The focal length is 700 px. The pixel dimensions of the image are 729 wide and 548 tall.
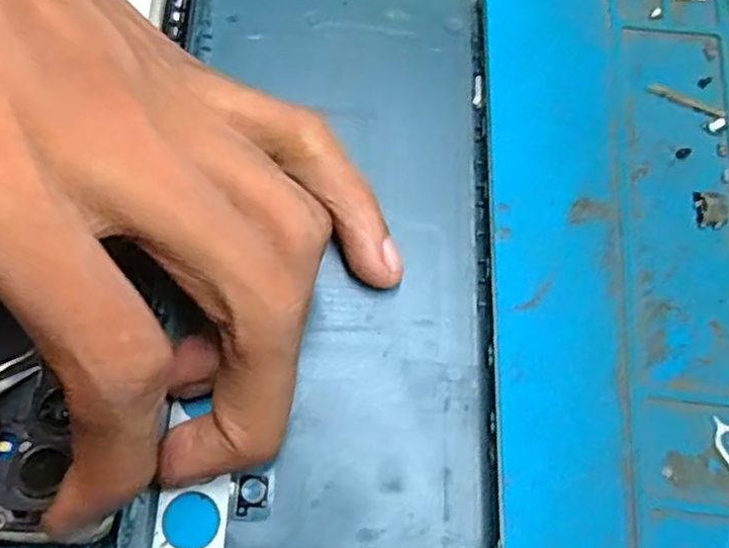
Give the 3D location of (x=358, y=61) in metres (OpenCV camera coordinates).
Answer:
(-0.002, -0.056, 0.187)

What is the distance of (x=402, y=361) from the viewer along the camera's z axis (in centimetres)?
15.6

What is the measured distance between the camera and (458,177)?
0.571 ft

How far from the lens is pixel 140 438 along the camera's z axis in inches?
4.38

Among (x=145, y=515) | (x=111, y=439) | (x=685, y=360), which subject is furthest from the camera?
(x=685, y=360)

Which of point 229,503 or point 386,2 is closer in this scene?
point 229,503

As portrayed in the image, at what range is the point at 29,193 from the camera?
10.3 cm

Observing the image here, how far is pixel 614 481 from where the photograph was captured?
0.15 m

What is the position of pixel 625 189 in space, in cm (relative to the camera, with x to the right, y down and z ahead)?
(6.4, -2.1, 17.7)

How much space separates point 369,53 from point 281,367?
10.0 cm

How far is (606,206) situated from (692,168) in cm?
2.7

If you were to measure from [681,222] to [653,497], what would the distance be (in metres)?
0.07

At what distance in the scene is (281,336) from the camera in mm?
122

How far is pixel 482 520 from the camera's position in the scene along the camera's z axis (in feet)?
0.47

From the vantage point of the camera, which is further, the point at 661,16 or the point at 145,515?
the point at 661,16

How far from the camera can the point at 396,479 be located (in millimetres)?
145

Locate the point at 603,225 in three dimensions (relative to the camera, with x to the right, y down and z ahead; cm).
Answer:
(5.7, -1.1, 17.2)

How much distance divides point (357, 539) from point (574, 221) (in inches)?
3.55

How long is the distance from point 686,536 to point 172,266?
4.62 inches

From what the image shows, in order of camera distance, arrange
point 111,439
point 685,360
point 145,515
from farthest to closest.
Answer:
point 685,360 → point 145,515 → point 111,439

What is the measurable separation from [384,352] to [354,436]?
2.0 cm

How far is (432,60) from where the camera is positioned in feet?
0.61
